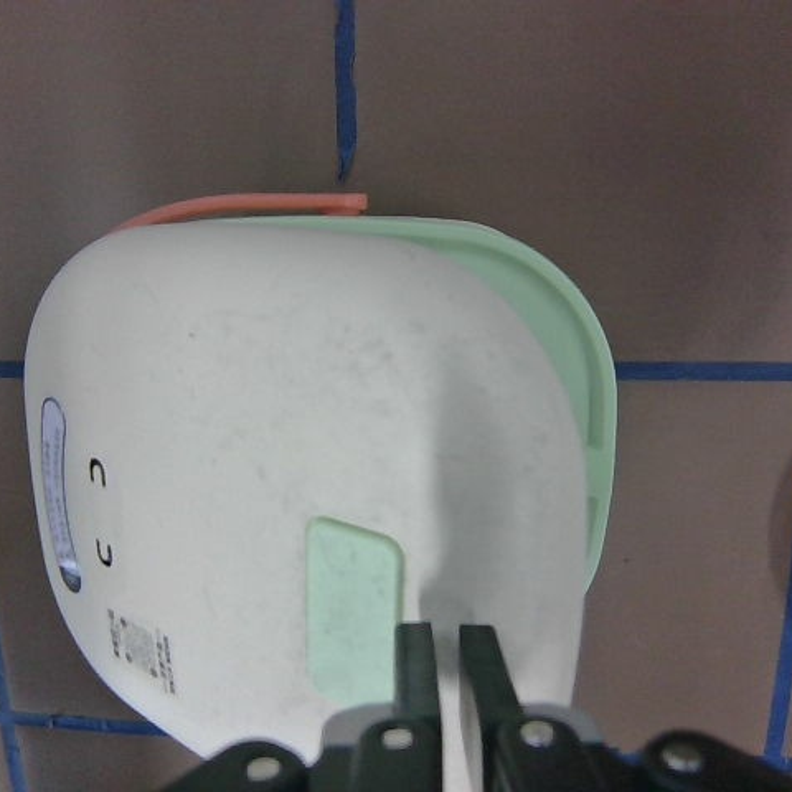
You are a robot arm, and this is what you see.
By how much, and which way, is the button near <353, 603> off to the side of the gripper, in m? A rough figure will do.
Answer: My estimate is 0.02 metres left.
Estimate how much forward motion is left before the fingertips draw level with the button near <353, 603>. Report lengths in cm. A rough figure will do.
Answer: That'd be 4 centimetres.
